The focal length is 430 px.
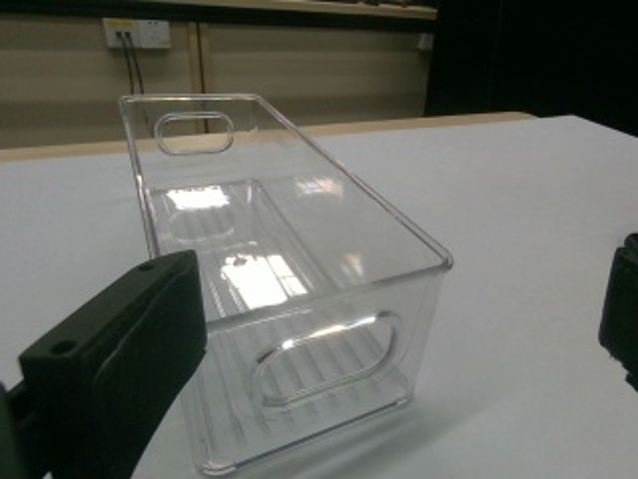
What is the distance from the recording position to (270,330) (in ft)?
0.449

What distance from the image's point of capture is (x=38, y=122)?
1.343 meters

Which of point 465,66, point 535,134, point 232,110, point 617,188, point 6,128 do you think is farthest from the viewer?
point 465,66

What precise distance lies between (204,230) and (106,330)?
0.259 m

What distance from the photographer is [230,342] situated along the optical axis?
13.4 centimetres

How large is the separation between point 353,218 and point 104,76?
140.0cm

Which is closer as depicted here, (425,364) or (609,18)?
(425,364)

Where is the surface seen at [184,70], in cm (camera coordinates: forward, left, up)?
(145.9, 43.6, 55.2)

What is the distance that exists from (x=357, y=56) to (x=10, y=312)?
171.2 centimetres

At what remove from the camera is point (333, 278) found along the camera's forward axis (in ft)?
0.855

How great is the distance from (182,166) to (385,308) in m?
0.262

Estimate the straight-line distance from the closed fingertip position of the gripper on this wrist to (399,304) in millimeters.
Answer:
47

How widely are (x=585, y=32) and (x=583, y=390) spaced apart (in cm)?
130.5

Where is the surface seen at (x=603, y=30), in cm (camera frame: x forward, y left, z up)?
(109.2, -76.6, 56.4)

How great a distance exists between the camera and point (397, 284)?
5.80 inches

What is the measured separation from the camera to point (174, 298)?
0.263 feet

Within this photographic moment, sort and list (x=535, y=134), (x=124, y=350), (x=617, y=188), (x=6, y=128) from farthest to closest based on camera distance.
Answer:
(x=6, y=128)
(x=535, y=134)
(x=617, y=188)
(x=124, y=350)

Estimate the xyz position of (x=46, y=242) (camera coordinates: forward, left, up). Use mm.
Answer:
(300, 178, -2)

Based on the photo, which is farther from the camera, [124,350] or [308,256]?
[308,256]

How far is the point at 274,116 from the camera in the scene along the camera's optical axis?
0.305 m

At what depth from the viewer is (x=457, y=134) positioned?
53.5cm

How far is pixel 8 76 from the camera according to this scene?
125.9 cm

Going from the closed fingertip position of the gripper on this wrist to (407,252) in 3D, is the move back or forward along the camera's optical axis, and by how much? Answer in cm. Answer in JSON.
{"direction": "forward", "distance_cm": 6.7}

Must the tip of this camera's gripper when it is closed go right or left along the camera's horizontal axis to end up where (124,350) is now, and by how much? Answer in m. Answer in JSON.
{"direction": "left", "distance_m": 0.049}

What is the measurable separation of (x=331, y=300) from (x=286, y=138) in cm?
17.6

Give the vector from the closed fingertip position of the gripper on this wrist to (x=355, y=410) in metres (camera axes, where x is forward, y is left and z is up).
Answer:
(0.069, 0.005, -0.064)

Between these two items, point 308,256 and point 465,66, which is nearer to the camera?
point 308,256
